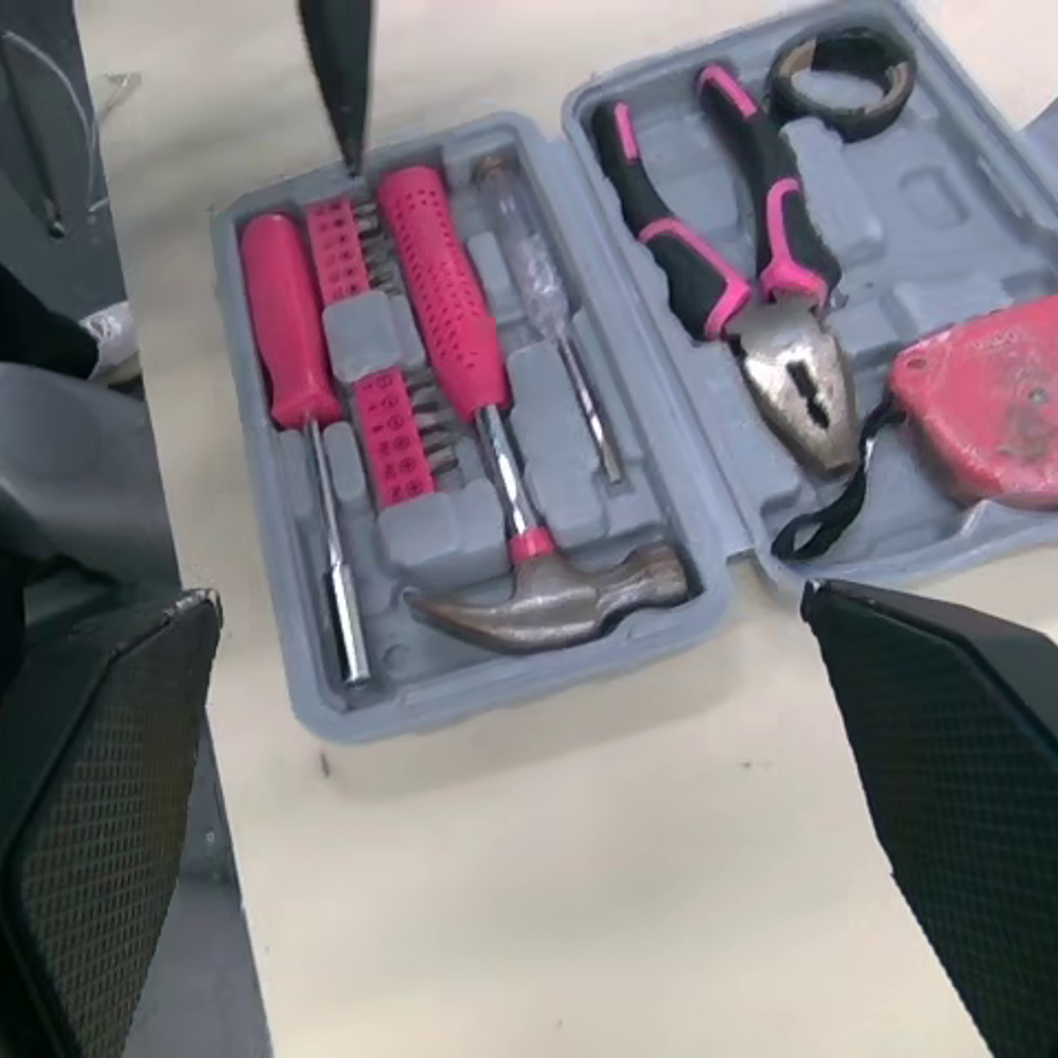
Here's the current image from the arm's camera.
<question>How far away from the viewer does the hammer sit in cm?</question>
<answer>22.9 centimeters from the camera.</answer>
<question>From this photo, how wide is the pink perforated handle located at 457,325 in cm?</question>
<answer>I'd put it at 2.2 centimeters.</answer>
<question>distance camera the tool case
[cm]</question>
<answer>25.9 centimeters from the camera.</answer>
